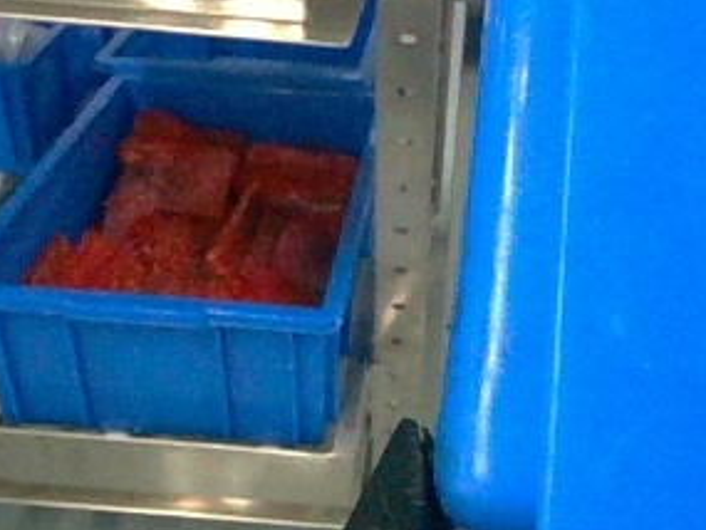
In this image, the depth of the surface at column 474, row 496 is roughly 2.8 in.
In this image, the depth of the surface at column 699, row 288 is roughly 2.7 in.
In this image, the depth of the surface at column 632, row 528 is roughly 2.5 in.
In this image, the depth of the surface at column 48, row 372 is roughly 38.0 in.
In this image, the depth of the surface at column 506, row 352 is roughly 2.8 in.
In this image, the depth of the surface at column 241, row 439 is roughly 38.8 in.
